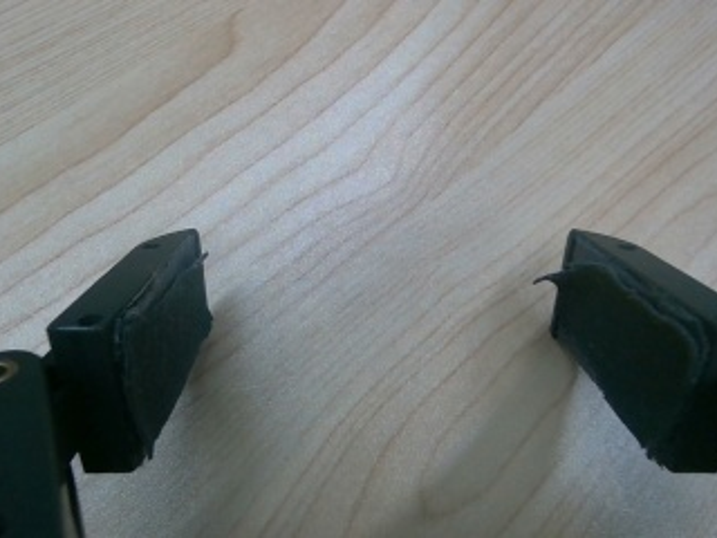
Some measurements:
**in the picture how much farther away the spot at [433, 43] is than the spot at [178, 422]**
About 4.8 cm

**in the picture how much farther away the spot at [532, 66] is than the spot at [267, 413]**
About 4.4 cm

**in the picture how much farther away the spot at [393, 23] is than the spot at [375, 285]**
About 3.7 cm

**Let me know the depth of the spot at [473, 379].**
About 10.0 cm

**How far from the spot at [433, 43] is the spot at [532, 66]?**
About 2.9 cm

